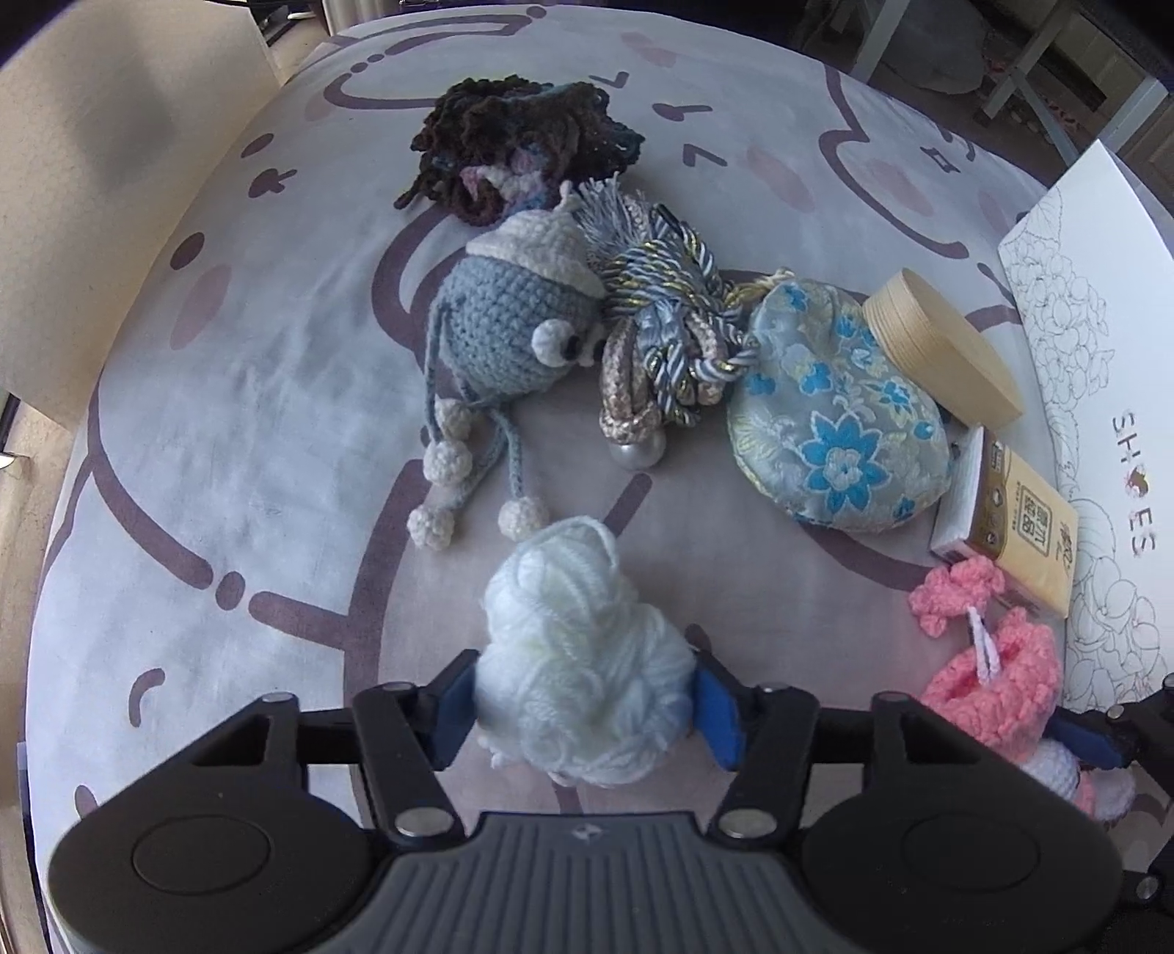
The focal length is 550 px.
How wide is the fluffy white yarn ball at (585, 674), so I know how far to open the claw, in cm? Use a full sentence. The breadth of the fluffy white yarn ball at (585, 674) is about 5.0 cm.
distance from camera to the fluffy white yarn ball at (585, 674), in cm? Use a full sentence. The fluffy white yarn ball at (585, 674) is at a depth of 11.9 cm.
